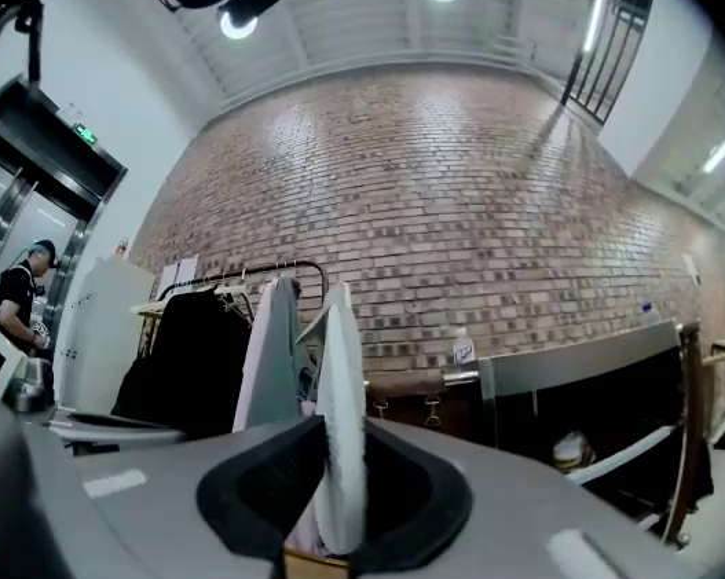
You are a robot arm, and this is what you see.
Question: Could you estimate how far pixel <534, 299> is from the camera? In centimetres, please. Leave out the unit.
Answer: 85.6

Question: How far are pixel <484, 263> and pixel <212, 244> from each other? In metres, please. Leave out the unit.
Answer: 1.707

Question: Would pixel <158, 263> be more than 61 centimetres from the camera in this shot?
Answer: Yep

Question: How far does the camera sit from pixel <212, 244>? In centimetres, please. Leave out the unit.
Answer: 127.2

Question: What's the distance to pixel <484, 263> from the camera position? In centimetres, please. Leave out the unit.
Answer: 96.0

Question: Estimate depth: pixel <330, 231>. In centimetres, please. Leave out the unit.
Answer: 114.8

